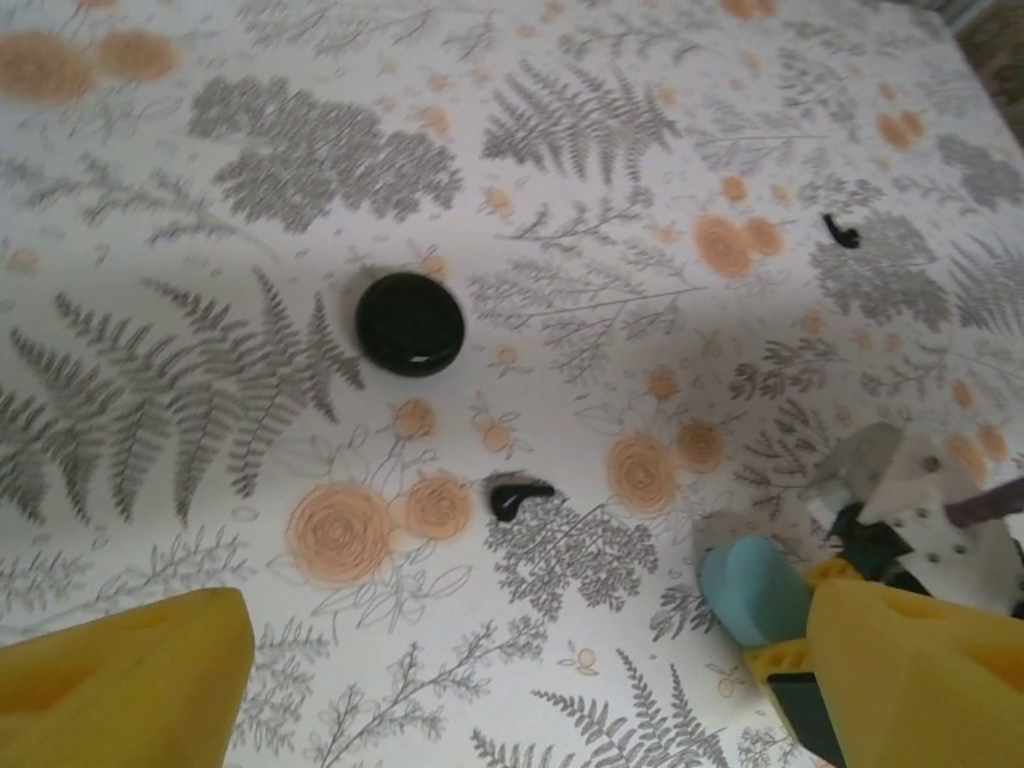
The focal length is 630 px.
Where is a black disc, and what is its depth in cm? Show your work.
Position in the image: (410, 324)
Opposite edges: (356, 324), (464, 324)
Span in the image = 464 − 356 = 108 px
True span ≈ 4.7 cm
Distance = focal length × true span ÷ span in the image = 630 × 4.7 ÷ 108 = 27.4 cm
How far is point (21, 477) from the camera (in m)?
0.21
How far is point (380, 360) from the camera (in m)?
0.27
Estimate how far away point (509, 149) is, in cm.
35.7
